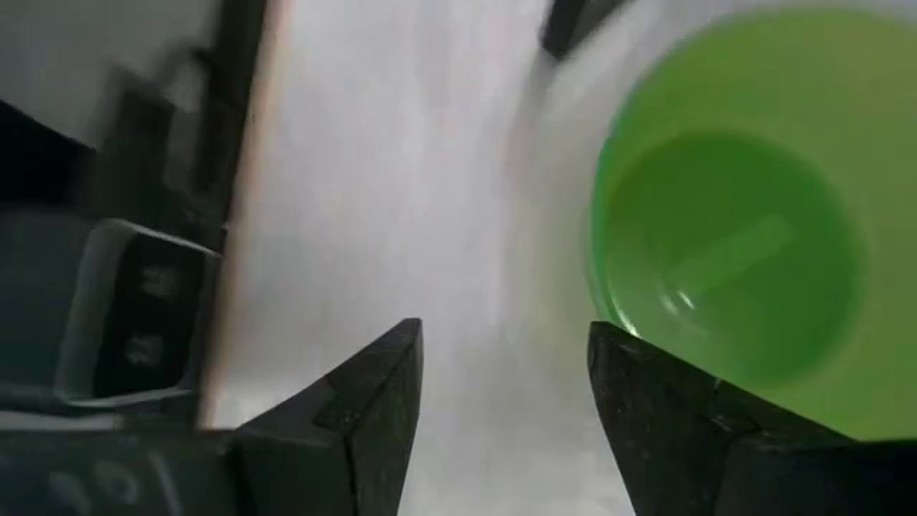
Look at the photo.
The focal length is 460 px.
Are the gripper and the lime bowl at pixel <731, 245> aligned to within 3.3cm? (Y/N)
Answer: N
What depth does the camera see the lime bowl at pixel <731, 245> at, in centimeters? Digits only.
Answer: 15.2
